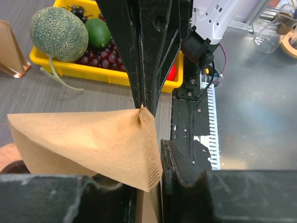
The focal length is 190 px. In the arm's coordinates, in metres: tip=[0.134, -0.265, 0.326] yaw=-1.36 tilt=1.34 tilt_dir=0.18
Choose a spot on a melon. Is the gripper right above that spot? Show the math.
Melon: pixel (59, 32)
Going straight down, the gripper lands at: (133, 189)
Error right in the image ≈ -0.176 m
Error up in the image ≈ 0.288 m
Image right, in the arm's axes = (cos(yaw), sin(yaw)) = (cos(-1.36), sin(-1.36)) = (0.209, -0.978)
Image up, in the arm's axes = (-sin(yaw), cos(yaw)) = (0.978, 0.209)
Move = error right × image right + error up × image up = -0.176 × (0.209, -0.978) + 0.288 × (0.978, 0.209) = (0.245, 0.232) m
Goal = tip + move = (0.134, -0.265) + (0.245, 0.232) = (0.379, -0.033) m
Length of the move = √(0.245² + 0.232²) = 0.337 m
Lined up (within 0.02 m)? 0.337 ≥ 0.02, so no
